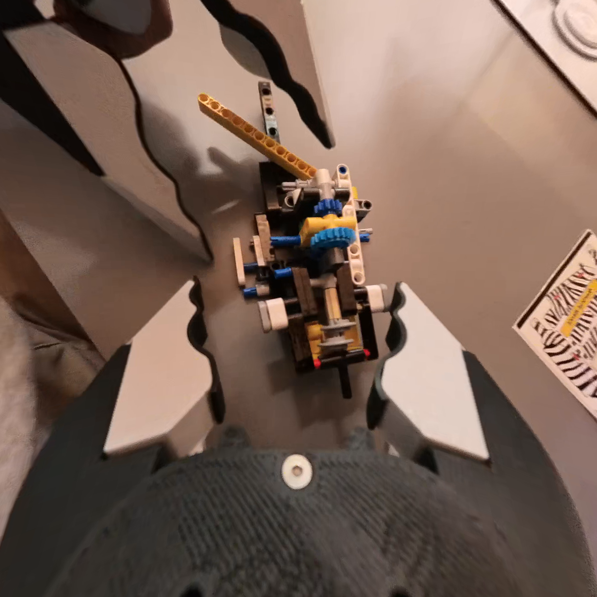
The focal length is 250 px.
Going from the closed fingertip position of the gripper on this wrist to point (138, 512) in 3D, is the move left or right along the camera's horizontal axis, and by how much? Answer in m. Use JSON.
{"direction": "left", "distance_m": 0.028}

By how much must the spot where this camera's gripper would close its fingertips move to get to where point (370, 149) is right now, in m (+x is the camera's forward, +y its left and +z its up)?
(0.053, -0.059, 0.108)

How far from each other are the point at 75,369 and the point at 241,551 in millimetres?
183

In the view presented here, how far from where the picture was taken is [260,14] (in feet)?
0.326

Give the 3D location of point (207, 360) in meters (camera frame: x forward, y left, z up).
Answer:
(0.079, 0.029, -0.020)

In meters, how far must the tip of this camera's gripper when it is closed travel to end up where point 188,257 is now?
0.069

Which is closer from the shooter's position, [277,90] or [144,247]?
[144,247]

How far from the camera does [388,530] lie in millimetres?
42

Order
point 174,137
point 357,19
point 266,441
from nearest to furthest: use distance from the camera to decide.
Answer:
point 266,441, point 174,137, point 357,19

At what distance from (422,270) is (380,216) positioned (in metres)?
0.052

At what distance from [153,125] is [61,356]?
165 millimetres

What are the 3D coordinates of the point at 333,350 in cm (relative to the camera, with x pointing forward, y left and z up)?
(12.3, -1.7, -2.6)

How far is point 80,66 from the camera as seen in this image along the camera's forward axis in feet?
0.271

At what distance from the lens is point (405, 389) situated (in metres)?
0.071

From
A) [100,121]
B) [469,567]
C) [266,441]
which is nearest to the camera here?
[469,567]

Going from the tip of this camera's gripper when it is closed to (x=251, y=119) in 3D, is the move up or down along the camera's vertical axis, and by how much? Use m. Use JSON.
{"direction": "up", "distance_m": 0.119}

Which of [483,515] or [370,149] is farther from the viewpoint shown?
[370,149]

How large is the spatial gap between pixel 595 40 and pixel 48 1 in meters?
0.541

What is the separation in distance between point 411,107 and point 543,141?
14.9 centimetres

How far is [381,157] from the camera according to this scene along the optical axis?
0.677ft

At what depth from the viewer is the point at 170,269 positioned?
15.2 centimetres

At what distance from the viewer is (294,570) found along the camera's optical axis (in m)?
0.039

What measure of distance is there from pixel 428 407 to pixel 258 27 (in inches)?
6.07

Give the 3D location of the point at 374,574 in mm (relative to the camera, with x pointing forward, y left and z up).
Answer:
(38, -12, -42)

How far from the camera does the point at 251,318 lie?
156 millimetres

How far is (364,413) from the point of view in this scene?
0.518 feet

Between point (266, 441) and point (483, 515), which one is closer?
point (483, 515)
